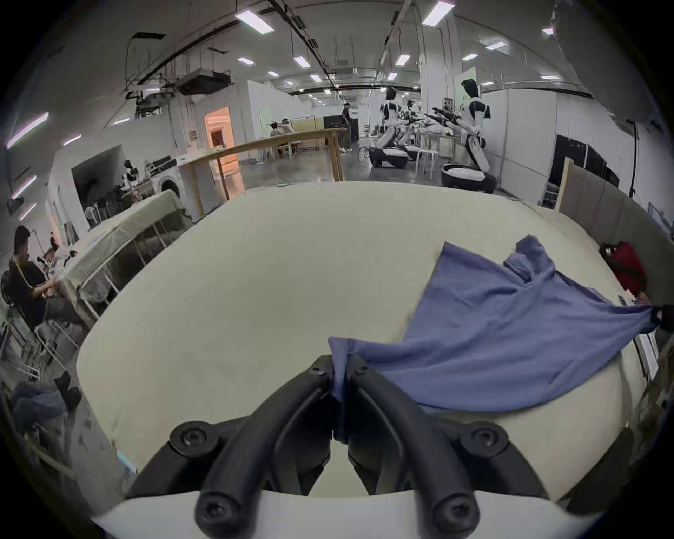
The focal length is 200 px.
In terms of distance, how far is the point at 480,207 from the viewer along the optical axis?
2.147 feet

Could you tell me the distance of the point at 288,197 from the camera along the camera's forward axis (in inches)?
31.42

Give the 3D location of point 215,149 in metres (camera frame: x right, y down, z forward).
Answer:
(-1.353, -1.342, 1.692)

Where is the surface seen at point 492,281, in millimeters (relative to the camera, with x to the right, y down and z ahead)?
(299, 22, 310)

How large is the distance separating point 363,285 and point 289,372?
7.46 inches

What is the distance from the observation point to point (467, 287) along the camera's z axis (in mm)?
303

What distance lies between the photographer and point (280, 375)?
0.224 metres

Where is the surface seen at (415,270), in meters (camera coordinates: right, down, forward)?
(0.151, 0.001, 0.368)

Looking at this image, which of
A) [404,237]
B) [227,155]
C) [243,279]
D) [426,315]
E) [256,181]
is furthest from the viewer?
[256,181]

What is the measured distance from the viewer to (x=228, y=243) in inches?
20.61

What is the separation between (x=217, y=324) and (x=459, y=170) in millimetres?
2681

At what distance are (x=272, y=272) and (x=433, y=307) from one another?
30.8 cm

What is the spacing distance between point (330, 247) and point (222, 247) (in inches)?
12.50

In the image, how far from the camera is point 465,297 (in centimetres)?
27.8

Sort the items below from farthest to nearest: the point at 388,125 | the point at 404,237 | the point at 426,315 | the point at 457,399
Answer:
the point at 388,125 > the point at 404,237 > the point at 426,315 > the point at 457,399

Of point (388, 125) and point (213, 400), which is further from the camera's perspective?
point (388, 125)

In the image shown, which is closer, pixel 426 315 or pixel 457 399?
pixel 457 399

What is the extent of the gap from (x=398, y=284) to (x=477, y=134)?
8.057 ft

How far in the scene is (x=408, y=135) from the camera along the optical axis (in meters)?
3.753

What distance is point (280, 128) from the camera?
5.293m

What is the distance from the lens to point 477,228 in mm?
499

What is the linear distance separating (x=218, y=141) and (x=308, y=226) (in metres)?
7.732

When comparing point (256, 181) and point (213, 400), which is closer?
point (213, 400)
